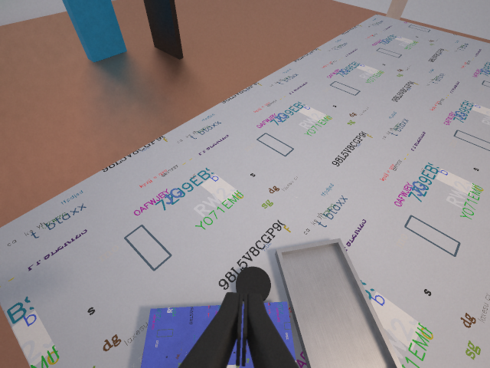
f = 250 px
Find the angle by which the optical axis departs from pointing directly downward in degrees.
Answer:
40
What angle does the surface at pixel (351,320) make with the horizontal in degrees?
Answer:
0
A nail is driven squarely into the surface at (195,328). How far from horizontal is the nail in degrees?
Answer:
90
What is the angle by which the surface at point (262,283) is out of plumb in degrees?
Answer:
90
